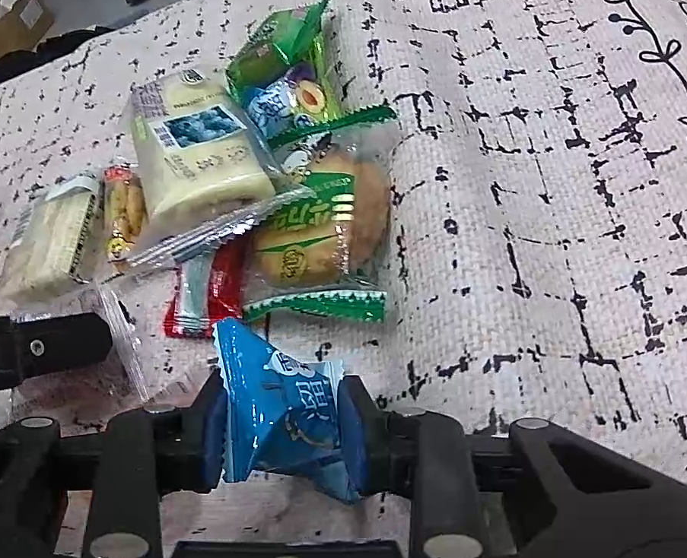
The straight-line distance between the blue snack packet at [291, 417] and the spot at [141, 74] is 28 cm.
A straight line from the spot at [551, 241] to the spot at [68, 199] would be 22 cm long.
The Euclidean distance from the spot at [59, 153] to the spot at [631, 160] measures 31 cm.
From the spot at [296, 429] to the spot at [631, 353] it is 10 cm.
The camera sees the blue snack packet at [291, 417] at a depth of 12 cm.
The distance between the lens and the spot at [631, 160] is 18 cm.
